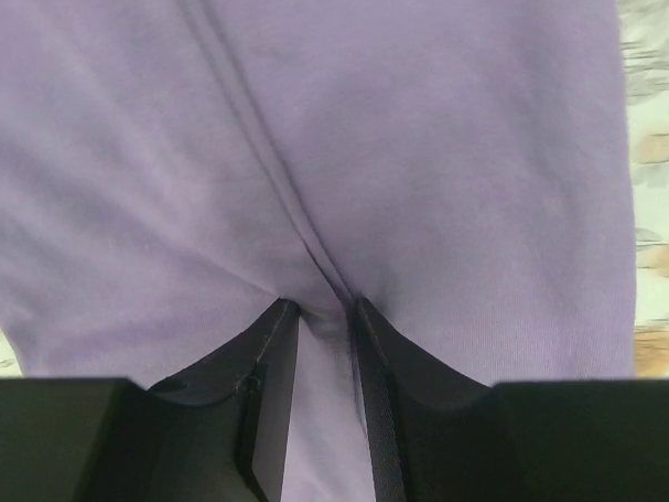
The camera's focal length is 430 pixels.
Q1. the camera and the point at (346, 460) less than 0.4 m apart?
A1. yes

Q2. How far from the camera would you say the point at (409, 28) is in meters?
A2. 0.112 m

Q3. Is the point at (254, 18) more remote from the camera than the point at (270, 228)?
A3. no

